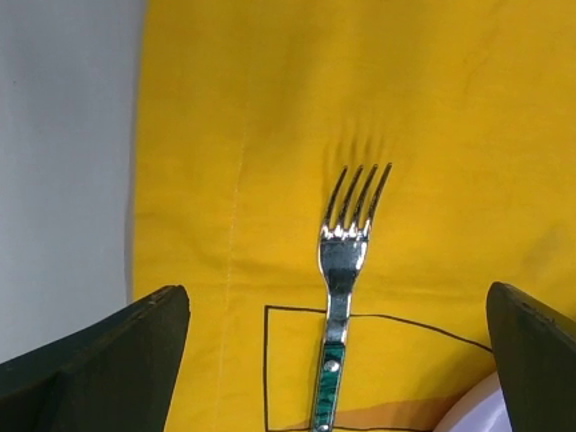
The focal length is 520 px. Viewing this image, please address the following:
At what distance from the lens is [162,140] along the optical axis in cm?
21.1

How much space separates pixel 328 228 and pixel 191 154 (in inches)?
2.73

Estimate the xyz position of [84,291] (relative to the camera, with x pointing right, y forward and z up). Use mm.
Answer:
(-89, 236, -33)

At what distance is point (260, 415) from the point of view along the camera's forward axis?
28.3 cm

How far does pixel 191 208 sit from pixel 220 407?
0.116m

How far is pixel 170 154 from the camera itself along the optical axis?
214 millimetres

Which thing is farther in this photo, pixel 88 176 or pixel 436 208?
pixel 436 208

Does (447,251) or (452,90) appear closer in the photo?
(452,90)

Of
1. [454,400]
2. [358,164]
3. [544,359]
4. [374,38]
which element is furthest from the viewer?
[454,400]

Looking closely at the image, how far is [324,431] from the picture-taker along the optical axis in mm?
289

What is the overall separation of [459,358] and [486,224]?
0.278 feet

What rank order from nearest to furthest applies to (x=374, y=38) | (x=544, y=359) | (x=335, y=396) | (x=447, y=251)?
(x=544, y=359) → (x=374, y=38) → (x=447, y=251) → (x=335, y=396)

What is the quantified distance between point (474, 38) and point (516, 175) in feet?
0.231

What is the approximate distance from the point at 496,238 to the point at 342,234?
0.082 m

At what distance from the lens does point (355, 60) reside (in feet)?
0.684

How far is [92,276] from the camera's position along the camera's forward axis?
233 millimetres

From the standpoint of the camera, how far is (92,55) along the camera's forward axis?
0.643 ft

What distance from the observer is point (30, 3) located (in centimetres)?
18.6

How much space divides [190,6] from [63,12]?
0.142 feet

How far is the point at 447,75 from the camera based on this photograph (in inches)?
8.51

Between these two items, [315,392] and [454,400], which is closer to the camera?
[315,392]

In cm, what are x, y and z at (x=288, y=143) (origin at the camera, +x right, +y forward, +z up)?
(0.1, 21.9, 3.0)

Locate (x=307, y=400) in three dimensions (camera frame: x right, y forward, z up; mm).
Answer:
(11, 283, -101)
